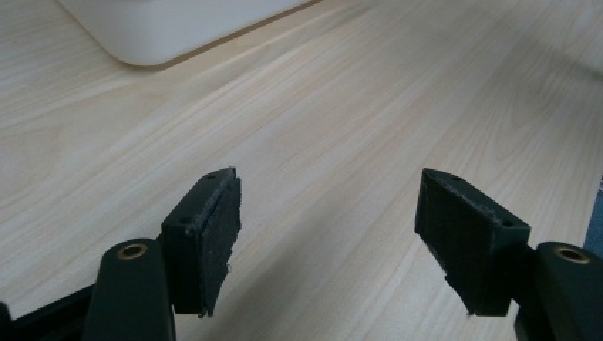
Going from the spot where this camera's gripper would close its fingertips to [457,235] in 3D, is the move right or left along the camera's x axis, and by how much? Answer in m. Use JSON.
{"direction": "right", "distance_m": 0.032}

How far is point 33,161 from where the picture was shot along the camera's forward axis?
146mm

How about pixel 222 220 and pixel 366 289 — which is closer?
pixel 222 220

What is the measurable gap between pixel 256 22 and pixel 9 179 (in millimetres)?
165

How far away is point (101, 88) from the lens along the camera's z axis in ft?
0.57

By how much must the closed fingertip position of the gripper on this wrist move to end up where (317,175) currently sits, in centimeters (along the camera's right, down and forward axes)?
(0.0, -0.5, 6.2)

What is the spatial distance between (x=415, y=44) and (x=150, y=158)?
0.735 ft

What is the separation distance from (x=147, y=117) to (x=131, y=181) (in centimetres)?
4.0

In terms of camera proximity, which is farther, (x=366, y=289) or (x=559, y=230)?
(x=559, y=230)

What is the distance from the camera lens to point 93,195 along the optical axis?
145 mm

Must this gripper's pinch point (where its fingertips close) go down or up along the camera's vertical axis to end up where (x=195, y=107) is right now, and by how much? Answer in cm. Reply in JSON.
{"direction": "up", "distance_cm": 4.5}

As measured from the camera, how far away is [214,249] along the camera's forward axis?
74 mm

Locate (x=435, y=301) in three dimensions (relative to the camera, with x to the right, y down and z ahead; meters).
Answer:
(0.068, 0.066, 0.154)

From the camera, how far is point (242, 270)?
0.14 m

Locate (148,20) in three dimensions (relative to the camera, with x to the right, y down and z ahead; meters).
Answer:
(-0.078, -0.077, 0.157)

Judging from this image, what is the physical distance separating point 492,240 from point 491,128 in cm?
19.1

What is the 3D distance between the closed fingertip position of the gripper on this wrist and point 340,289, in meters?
0.06

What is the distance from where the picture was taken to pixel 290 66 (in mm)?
214

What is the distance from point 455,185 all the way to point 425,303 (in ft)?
0.30

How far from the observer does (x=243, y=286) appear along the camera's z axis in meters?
0.14

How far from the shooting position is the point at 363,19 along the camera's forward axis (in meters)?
0.26

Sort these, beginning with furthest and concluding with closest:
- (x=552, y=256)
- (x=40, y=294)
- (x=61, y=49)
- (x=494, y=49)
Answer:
(x=494, y=49)
(x=61, y=49)
(x=40, y=294)
(x=552, y=256)

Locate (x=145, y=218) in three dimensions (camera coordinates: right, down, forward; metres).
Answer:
(-0.073, 0.022, 0.145)

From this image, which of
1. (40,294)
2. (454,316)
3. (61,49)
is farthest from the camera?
(61,49)

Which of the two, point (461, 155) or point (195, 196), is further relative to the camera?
point (461, 155)

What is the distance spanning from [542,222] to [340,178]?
5.27 inches

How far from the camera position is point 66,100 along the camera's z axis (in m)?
0.17
